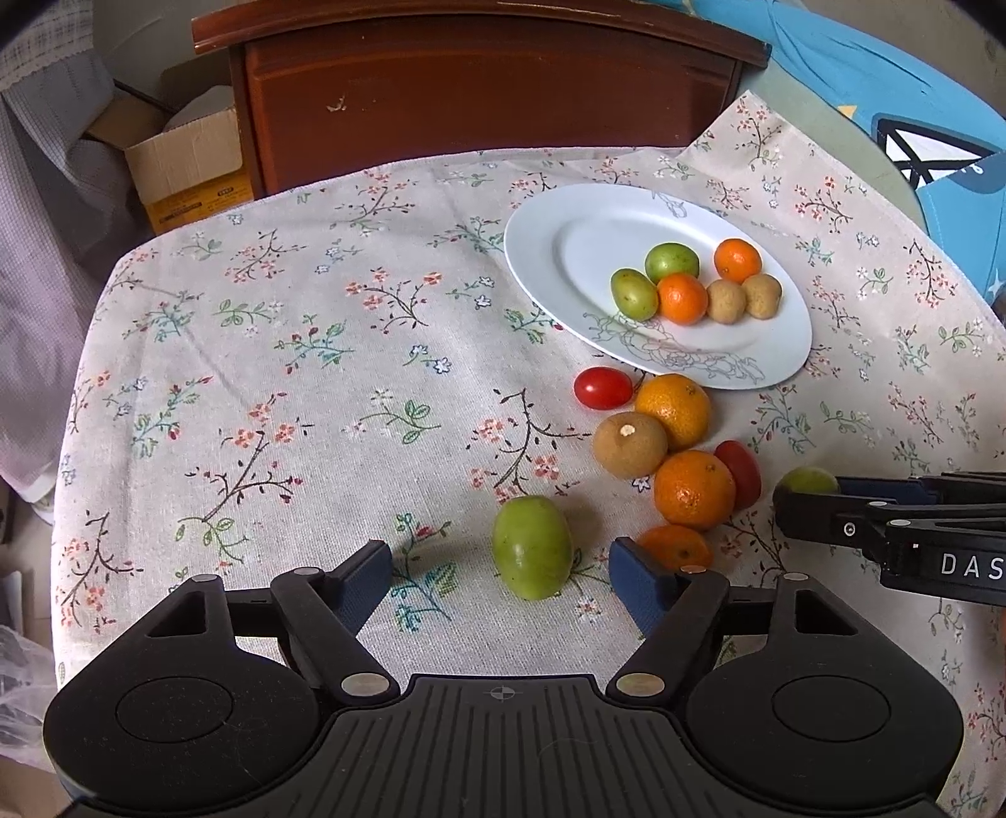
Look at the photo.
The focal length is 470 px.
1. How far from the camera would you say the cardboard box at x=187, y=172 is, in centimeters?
33
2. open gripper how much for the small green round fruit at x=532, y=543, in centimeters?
3
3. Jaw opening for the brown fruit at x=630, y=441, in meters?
0.03
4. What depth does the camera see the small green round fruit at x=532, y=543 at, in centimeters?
15
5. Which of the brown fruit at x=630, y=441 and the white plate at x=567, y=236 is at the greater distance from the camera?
white plate
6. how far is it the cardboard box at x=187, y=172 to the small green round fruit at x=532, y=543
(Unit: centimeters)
47
